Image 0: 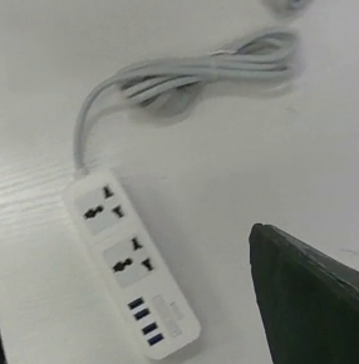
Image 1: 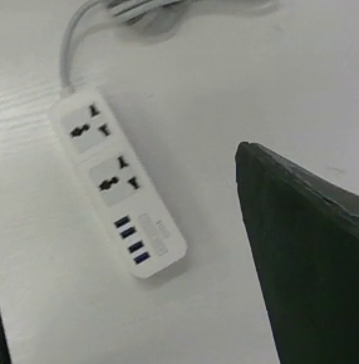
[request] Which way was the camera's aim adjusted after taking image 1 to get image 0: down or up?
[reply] up
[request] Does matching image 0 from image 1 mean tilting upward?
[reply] yes
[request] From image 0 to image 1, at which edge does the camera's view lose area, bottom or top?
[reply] top
